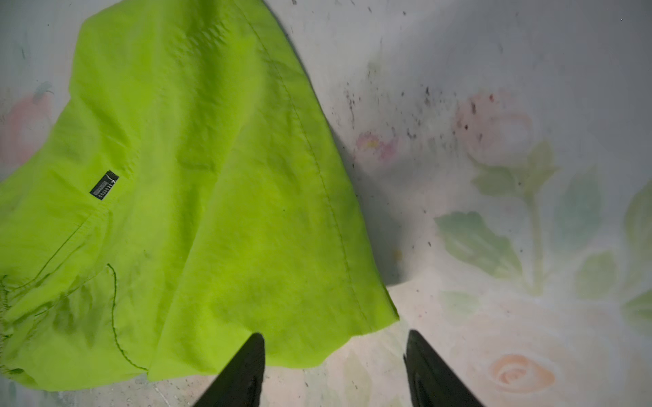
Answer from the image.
The distance separating the green cloth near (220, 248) from the fingertips is 10.6 centimetres.
